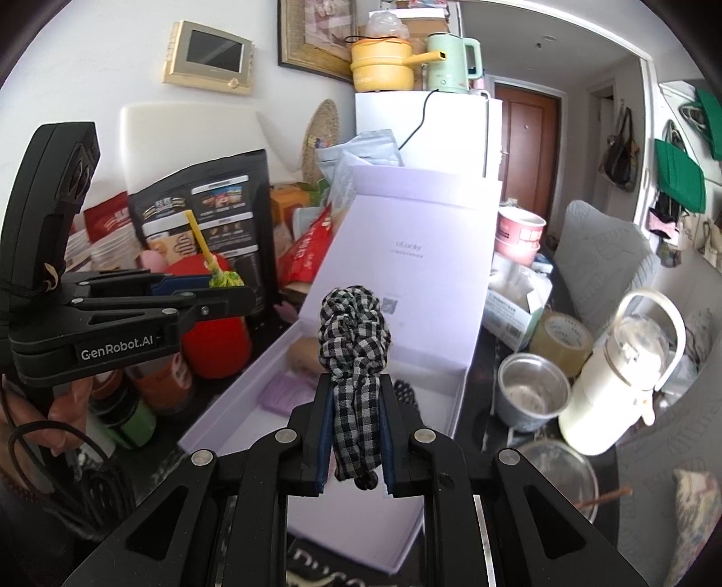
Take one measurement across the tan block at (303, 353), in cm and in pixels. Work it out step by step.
True span ≈ 5.0 cm
Edge pixels: (299, 338), (309, 377)
Span in pixels = √((309 - 299)² + (377 - 338)²) = 40 px
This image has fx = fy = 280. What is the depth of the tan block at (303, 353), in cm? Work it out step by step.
Depth = focal length · true span / span in pixels = 280 · 5.0 / 40 = 35.0 cm
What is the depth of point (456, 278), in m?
0.320
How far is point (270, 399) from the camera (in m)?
0.301
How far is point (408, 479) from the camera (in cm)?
6.4
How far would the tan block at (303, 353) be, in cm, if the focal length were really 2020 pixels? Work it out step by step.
Depth = focal length · true span / span in pixels = 2020 · 5.0 / 40 = 252.5 cm
